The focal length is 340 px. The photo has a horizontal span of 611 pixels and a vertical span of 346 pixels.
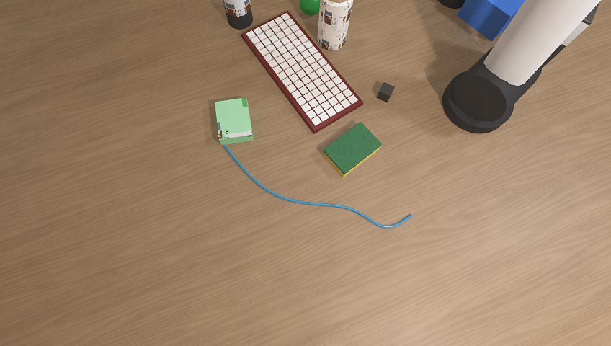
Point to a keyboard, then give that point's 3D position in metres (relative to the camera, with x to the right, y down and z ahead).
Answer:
(302, 71), at (-0.007, -0.224, 0.748)

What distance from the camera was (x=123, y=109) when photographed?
72.6 cm

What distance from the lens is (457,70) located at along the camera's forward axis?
0.779 m

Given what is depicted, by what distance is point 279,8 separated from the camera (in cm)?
82.7

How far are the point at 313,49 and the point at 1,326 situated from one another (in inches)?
31.08

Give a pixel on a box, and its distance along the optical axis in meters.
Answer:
(233,121), 0.690 meters

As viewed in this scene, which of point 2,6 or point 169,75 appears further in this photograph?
point 2,6

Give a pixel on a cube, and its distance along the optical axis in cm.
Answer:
(385, 91), 72.4 cm

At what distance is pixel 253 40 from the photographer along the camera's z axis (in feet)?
2.537

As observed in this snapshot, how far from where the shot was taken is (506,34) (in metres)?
0.554

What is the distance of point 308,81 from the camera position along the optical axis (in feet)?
2.426

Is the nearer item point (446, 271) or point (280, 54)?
point (446, 271)

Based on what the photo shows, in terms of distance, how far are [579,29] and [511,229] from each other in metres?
0.372

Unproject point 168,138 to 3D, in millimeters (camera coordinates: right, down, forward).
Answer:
(-286, -73, 706)

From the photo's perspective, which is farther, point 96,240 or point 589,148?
point 589,148

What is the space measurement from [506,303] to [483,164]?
0.268 meters

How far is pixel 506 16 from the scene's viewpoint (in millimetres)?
741

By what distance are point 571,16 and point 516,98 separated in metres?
0.175

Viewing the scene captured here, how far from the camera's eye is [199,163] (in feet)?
2.260

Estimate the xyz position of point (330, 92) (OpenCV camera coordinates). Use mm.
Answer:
(54, -174, 732)
